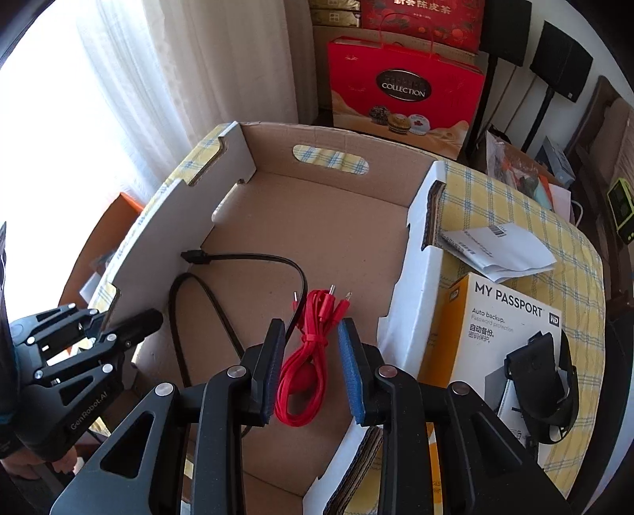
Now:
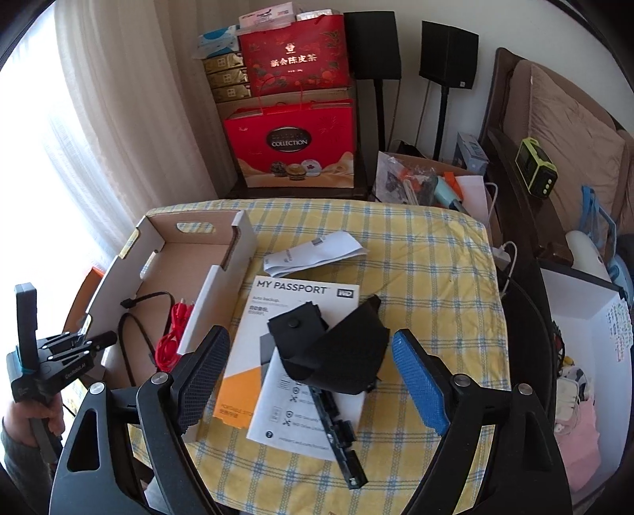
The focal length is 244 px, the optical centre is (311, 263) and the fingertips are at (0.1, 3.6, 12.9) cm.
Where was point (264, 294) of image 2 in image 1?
[485, 307]
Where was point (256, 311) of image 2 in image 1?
[479, 335]
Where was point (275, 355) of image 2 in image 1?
[505, 403]
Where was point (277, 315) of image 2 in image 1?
[516, 349]
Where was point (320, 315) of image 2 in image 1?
[553, 353]
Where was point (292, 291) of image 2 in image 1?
[515, 308]
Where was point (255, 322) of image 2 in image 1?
[479, 352]
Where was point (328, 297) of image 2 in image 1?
[544, 323]
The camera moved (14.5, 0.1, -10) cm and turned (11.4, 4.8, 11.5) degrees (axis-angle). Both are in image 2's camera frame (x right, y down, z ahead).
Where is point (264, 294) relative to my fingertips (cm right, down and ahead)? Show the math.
Same point in image 1: (485, 307)
Lens distortion: too large to triangulate
Estimated depth ≈ 22.2 cm
Right of the camera = (x - centre x) · depth / focal length = (264 - 311) · 22.2 / 244 = -4.3 cm
Down from the camera = (y - centre y) · depth / focal length = (294 - 263) · 22.2 / 244 = 2.8 cm
From the fingertips = (right, down, depth) - fingertips = (-4.3, 2.8, 22.2) - (0.1, 3.6, 12.9) = (-4.4, -0.8, 9.3) cm
Between the fingers? no
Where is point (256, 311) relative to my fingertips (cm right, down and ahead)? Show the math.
Same point in image 1: (479, 335)
Lens distortion: too large to triangulate
Estimated depth ≈ 21.1 cm
Right of the camera ≈ -4.9 cm
Down from the camera ≈ 4.3 cm
From the fingertips = (right, down, depth) - fingertips = (-4.9, 4.3, 21.1) - (0.1, 3.6, 12.9) = (-5.0, 0.7, 8.2) cm
Between the fingers? no
